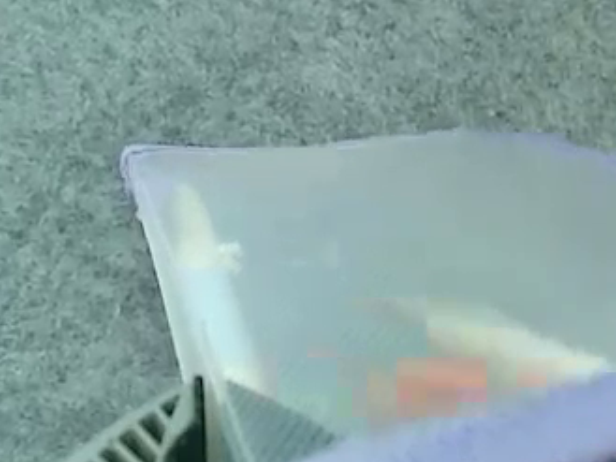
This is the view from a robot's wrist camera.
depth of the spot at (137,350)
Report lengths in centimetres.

approx. 26.4 cm

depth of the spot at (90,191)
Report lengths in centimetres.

approx. 27.0 cm

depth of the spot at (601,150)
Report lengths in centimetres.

approx. 33.5 cm

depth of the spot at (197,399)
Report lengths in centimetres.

approx. 14.1 cm

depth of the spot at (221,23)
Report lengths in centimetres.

approx. 29.6 cm

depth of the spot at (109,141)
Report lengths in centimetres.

approx. 27.5 cm

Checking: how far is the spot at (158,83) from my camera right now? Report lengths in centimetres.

approx. 28.4 cm

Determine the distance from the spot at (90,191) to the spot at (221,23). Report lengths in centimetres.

approx. 7.6 cm

